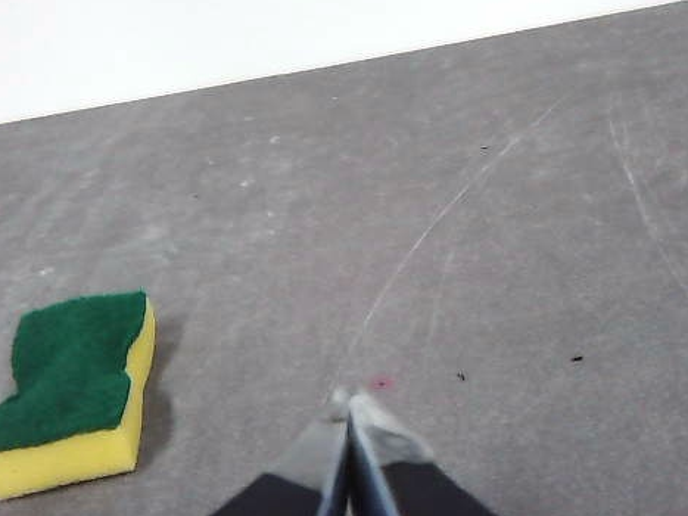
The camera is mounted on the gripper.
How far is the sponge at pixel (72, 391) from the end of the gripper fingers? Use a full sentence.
The gap between the jaw tips and the sponge at pixel (72, 391) is about 199 mm.
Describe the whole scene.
A green and yellow sponge lies on a worn grey surface, at the left of the view. The tips of a gripper reach in from the bottom edge, and the surface has light scratches, small dark specks and a reddish spot. Beyond the far edge of the surface, the background is bright white.
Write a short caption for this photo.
Gripper over a grey surface with a sponge
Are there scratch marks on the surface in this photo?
Yes, pale scratches run across the grey surface.
